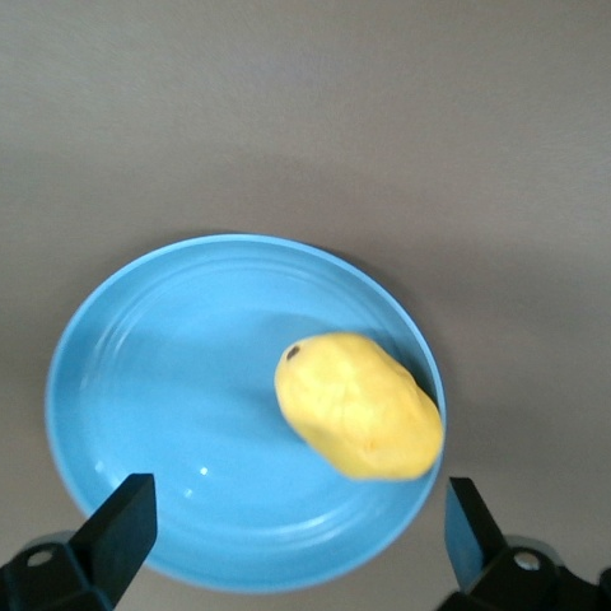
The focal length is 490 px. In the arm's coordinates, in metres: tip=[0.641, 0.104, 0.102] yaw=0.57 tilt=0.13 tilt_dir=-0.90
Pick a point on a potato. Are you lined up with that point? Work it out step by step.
Potato: pixel (359, 405)
Where the gripper would land: (310, 418)
Offset right in the picture ≈ 0.022 m
Offset up in the picture ≈ 0.006 m
Picture right, in the arm's axes = (cos(yaw), sin(yaw)) = (cos(0.57), sin(0.57)) = (0.842, 0.540)
Picture up, in the arm's axes = (-sin(yaw), cos(yaw)) = (-0.540, 0.842)
Move = offset right * picture right + offset up * picture up = 0.022 * (0.842, 0.540) + 0.006 * (-0.540, 0.842) = (0.015, 0.017) m
New position = tip + move = (0.641, 0.104) + (0.015, 0.017) = (0.656, 0.121) m
Distance to move = sqrt(0.015^2 + 0.017^2) = 0.023 m
Lined up (within 0.02 m)? 0.023 >= 0.02, so no
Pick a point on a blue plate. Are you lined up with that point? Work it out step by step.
Blue plate: pixel (145, 382)
Where the gripper would land: (310, 418)
Offset right in the picture ≈ -0.087 m
Offset up in the picture ≈ -0.001 m
Picture right, in the arm's axes = (cos(yaw), sin(yaw)) = (cos(0.57), sin(0.57)) = (0.842, 0.540)
Picture up, in the arm's axes = (-sin(yaw), cos(yaw)) = (-0.540, 0.842)
Move = offset right * picture right + offset up * picture up = -0.087 * (0.842, 0.540) + (-0.001) * (-0.540, 0.842) = (-0.073, -0.048) m
New position = tip + move = (0.641, 0.104) + (-0.073, -0.048) = (0.568, 0.056) m
Distance to move = sqrt((-0.073)^2 + (-0.048)^2) = 0.087 m
Lined up (within 0.02 m)? 0.087 >= 0.02, so no
